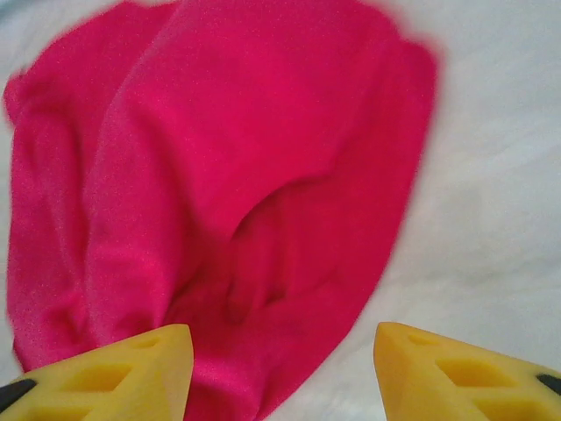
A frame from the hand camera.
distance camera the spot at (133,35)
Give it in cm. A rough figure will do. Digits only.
35
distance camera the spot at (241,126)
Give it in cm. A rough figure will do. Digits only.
25
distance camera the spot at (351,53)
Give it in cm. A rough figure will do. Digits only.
24
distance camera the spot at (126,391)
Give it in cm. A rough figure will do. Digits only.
6
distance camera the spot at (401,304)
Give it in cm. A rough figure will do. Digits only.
25
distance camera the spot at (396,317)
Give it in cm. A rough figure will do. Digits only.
25
